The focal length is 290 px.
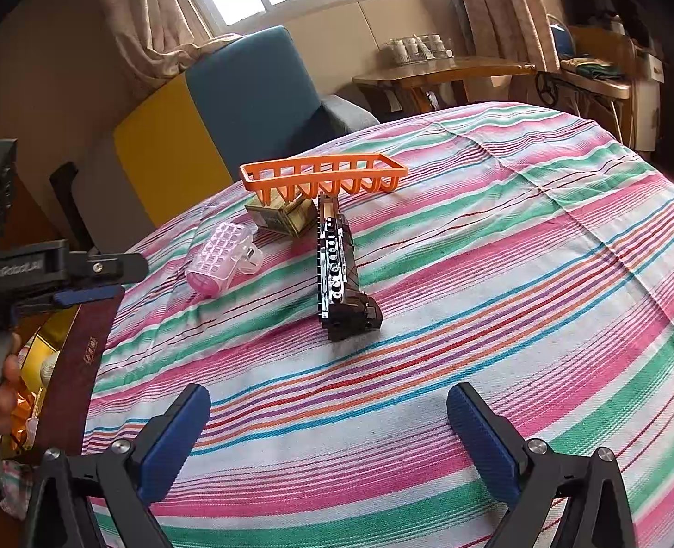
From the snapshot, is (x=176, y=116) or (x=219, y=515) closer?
(x=219, y=515)

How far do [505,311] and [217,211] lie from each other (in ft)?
1.20

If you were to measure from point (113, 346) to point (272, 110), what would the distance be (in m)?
0.82

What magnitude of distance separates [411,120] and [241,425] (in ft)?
1.40

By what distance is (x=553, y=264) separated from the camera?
133 mm

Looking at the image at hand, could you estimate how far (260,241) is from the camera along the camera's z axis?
0.27 metres

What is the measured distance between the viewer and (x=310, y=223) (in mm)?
246

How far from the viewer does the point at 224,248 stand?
8.96 inches

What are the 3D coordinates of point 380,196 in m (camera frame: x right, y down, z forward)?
(0.039, -0.070, 0.245)

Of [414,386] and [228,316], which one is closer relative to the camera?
[414,386]

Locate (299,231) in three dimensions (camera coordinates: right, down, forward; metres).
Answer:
(-0.032, -0.037, 0.241)

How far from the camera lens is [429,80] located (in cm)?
59.0

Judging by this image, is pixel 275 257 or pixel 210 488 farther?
pixel 275 257

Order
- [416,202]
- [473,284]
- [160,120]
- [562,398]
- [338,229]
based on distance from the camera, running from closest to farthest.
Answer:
1. [562,398]
2. [473,284]
3. [338,229]
4. [416,202]
5. [160,120]

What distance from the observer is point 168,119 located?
0.76 meters

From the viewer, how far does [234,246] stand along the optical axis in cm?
22.9

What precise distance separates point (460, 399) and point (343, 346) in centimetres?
6.8

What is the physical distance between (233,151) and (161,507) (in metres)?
0.95

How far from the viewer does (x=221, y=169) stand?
34.29 inches

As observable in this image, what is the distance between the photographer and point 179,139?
0.80 m

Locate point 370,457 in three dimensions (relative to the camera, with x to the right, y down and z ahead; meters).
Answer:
(0.015, 0.075, 0.099)

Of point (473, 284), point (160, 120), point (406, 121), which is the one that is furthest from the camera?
point (160, 120)

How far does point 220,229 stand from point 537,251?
0.820ft
